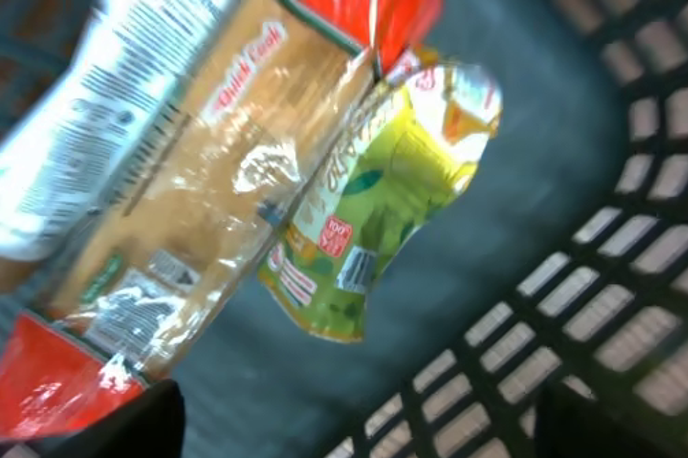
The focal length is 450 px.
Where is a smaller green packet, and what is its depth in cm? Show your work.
Position in the image: (378, 193)
Edge pixels: (294, 320), (471, 64)
Size in the image = sqrt((471 - 294)^2 + (320 - 64)^2) = 311 px
Real size: about 13.2 cm
Depth = focal length * real size / size in the image = 450 * 13.2 / 311 = 19.1 cm
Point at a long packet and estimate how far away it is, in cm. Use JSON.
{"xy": [174, 205], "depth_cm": 19.6}
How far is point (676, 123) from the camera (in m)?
0.18
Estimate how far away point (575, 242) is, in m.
0.21
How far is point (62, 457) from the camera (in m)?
0.06
